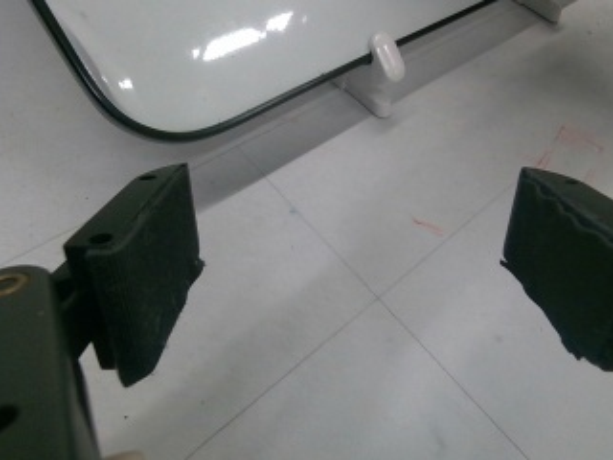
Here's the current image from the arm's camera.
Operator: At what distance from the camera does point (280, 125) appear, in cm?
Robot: approximately 20.1 cm
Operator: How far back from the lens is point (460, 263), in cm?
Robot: approximately 16.9 cm
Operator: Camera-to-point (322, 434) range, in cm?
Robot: approximately 13.1 cm
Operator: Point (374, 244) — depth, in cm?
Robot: approximately 17.0 cm
